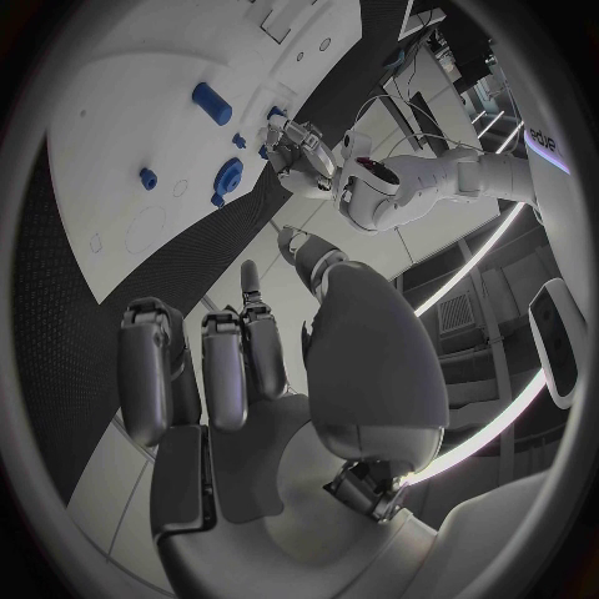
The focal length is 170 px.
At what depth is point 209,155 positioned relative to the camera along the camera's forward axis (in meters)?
0.179

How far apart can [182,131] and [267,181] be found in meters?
0.420

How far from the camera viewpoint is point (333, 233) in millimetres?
1483

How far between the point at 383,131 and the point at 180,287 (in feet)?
5.275

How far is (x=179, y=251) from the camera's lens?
0.296 meters

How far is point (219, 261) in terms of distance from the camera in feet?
2.195

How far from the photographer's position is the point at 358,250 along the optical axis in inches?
57.35

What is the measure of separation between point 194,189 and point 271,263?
133.1 cm

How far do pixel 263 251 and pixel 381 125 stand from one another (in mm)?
1350

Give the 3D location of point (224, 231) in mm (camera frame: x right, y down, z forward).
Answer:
(-218, -170, 481)

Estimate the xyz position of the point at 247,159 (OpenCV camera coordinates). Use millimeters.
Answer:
(-90, -219, 277)

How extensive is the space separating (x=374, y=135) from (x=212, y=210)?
1.445 meters

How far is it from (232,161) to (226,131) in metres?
0.063

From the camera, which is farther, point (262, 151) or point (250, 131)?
point (262, 151)

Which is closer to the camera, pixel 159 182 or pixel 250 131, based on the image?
pixel 159 182

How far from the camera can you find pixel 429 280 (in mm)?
2360

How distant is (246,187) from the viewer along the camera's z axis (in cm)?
37.8

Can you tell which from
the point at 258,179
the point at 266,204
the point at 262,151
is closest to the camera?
the point at 262,151

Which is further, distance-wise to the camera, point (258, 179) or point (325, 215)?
point (325, 215)

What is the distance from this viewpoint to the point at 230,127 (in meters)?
0.171

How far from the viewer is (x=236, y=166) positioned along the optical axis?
245 millimetres

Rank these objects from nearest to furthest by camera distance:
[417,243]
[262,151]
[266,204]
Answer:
[262,151]
[266,204]
[417,243]

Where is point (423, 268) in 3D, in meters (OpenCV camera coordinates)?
(2.239, -0.424, 2.382)
